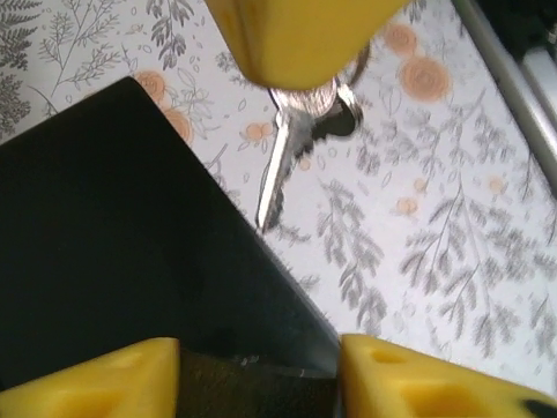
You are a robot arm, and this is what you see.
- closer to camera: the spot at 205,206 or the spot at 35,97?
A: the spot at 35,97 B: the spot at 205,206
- B: the spot at 205,206
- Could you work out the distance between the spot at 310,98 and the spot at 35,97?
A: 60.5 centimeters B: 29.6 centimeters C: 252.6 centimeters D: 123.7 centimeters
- B: 29.6 centimeters
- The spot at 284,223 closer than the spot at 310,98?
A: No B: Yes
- A: No
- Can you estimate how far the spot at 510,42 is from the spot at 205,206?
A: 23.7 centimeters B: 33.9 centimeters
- B: 33.9 centimeters
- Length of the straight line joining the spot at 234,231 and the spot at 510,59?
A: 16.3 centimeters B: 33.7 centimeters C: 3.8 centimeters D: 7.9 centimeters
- B: 33.7 centimeters
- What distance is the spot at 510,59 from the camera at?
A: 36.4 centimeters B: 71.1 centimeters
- A: 36.4 centimeters
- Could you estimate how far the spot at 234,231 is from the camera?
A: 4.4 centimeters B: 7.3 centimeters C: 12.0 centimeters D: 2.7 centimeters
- C: 12.0 centimeters
